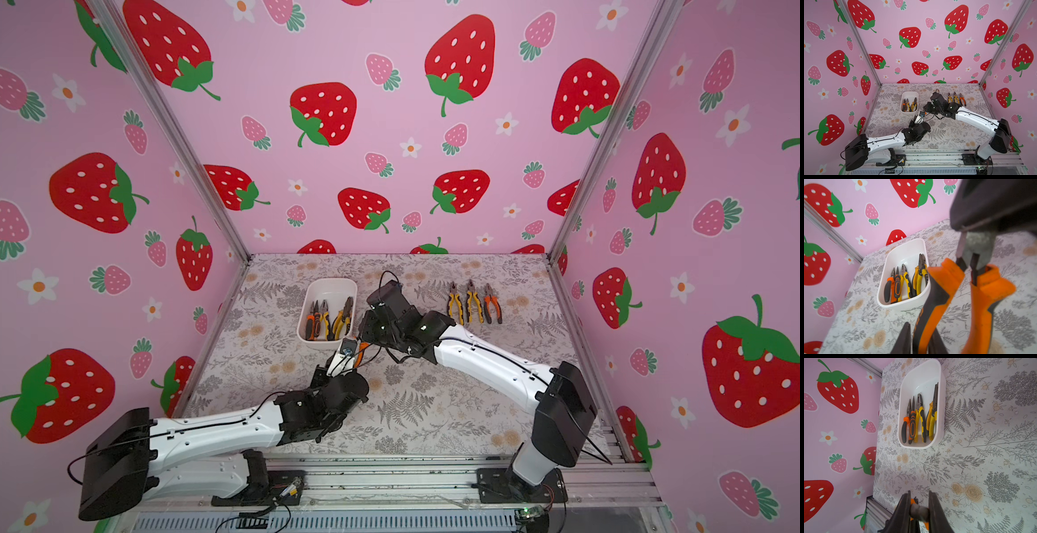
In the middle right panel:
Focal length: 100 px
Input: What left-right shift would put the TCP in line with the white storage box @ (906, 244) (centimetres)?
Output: 6.0 cm left.
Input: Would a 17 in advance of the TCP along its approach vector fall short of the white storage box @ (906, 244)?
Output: no
